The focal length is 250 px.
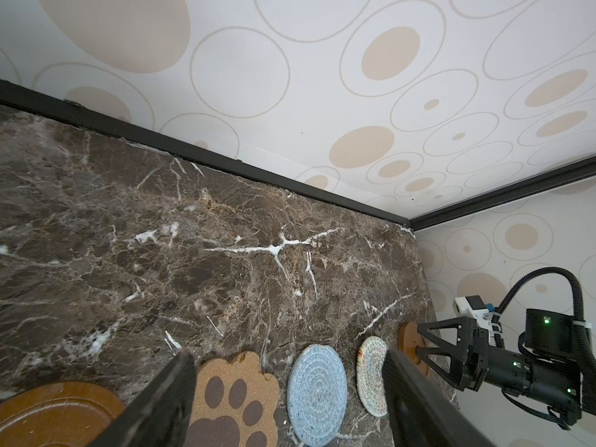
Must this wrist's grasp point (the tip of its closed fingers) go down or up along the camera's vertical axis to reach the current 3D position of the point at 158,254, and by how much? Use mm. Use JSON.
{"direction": "up", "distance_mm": 22}

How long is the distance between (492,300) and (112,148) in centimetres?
80.1

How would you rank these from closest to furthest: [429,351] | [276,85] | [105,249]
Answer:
[105,249]
[276,85]
[429,351]

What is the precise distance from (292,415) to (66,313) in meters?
0.24

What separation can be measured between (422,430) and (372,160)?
42.4 cm

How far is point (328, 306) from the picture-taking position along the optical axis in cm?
39.1

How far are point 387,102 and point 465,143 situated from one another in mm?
200

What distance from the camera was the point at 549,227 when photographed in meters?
0.57

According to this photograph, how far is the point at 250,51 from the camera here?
242 millimetres

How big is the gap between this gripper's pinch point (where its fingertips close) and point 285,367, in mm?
243

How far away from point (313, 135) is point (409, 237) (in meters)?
0.44

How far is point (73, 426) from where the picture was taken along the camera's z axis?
0.17 meters

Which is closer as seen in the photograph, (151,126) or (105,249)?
(105,249)

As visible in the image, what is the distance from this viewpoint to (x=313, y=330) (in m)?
0.36

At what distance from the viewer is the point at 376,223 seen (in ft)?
1.88

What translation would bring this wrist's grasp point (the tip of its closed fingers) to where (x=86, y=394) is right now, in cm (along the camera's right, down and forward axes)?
(-15.0, 6.5, 8.3)

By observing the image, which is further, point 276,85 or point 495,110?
point 495,110

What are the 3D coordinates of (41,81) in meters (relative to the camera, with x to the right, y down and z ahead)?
(-0.241, -0.125, 0.228)

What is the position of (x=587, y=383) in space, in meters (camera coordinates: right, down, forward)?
(0.384, 0.199, 0.346)

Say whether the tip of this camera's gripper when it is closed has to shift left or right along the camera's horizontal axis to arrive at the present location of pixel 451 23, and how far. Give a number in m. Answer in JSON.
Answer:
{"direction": "right", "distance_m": 0.151}

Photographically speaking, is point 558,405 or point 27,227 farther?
point 558,405

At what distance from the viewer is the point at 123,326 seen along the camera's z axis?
0.21 meters

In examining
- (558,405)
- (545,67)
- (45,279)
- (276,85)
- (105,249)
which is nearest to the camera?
(45,279)

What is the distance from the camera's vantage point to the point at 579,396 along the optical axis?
1.161ft

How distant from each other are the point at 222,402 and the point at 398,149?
416 millimetres

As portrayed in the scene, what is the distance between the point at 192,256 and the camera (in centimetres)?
27.0

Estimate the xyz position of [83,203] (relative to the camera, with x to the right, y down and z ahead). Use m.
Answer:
(-0.192, -0.017, 0.218)
